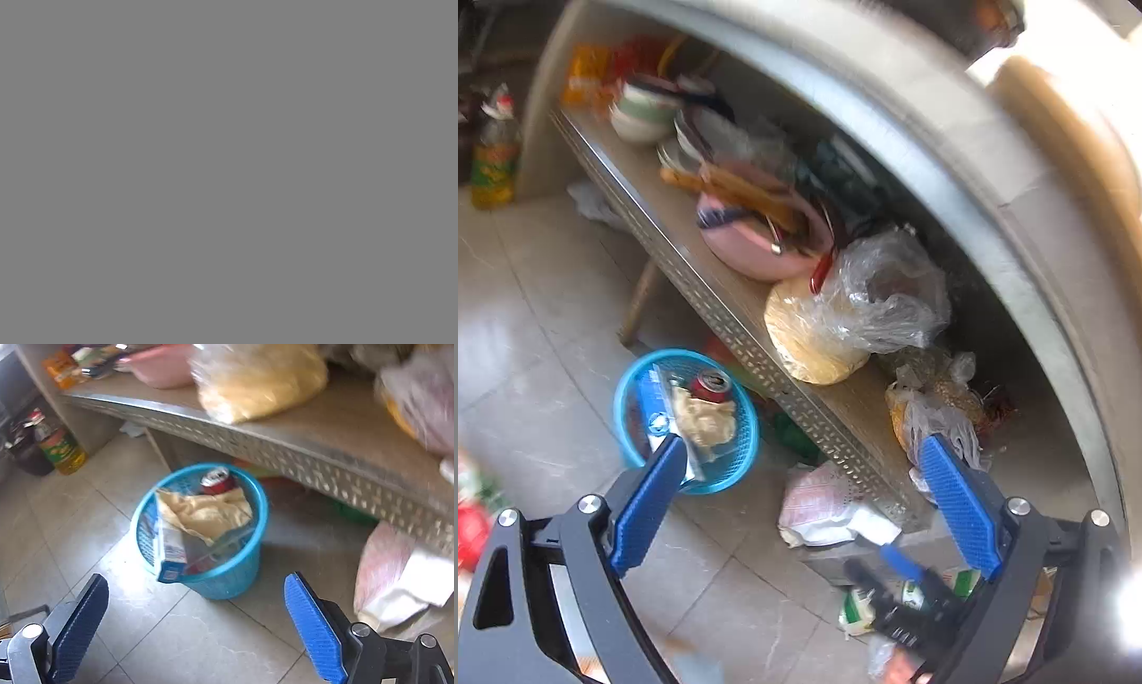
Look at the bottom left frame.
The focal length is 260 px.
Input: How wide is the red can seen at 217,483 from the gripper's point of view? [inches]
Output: Around 2.4 inches, I'd say.
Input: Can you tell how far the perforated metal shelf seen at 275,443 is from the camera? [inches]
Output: 11.5 inches.
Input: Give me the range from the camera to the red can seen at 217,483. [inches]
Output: Around 18.5 inches.
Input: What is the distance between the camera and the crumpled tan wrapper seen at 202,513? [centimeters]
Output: 43.4 centimeters from the camera.
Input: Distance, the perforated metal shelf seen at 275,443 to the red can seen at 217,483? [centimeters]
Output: The distance is about 19.1 centimeters.
